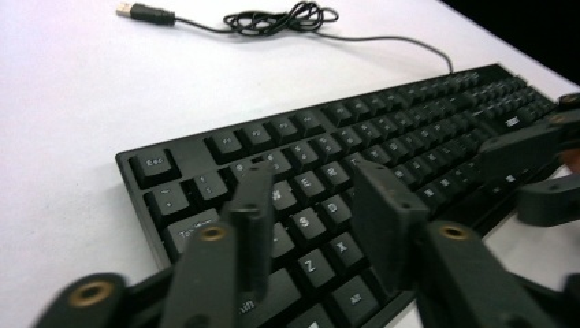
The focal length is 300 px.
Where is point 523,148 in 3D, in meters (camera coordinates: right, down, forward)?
(0.130, -0.009, 0.164)

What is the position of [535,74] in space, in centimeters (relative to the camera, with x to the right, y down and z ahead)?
(35.8, -13.1, 43.0)

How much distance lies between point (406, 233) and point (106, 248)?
0.418 feet

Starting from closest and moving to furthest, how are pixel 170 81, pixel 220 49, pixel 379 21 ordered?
pixel 170 81
pixel 220 49
pixel 379 21

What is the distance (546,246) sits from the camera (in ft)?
0.681

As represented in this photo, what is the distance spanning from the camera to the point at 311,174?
0.163 meters

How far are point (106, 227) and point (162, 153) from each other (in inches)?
1.67

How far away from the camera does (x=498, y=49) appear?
18.08 inches

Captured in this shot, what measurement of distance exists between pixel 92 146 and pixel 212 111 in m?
0.075

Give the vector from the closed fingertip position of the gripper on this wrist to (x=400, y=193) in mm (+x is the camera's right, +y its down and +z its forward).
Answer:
(21, 1, -32)

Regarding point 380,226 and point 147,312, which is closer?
point 147,312

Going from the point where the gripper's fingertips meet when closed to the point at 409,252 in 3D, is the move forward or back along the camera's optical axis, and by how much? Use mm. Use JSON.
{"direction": "back", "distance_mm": 39}

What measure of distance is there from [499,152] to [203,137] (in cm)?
16.5

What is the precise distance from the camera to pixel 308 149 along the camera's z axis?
6.82 inches

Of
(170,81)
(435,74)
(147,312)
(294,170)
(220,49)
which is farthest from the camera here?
(435,74)

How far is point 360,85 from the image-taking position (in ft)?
0.918

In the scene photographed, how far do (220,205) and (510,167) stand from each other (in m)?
0.162

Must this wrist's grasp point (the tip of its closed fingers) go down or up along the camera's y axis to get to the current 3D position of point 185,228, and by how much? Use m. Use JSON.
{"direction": "down", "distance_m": 0.020}

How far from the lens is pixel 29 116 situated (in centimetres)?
16.4

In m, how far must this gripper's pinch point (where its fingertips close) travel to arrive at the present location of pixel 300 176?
0.046

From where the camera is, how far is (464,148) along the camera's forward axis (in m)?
0.222

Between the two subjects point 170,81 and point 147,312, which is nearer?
point 147,312

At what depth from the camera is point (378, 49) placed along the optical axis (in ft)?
1.119

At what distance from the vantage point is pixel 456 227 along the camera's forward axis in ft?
0.230

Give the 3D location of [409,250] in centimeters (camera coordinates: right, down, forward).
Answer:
(3.0, 2.2, 7.5)

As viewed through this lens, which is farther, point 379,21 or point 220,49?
point 379,21

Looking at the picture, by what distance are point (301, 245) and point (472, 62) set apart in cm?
38.8
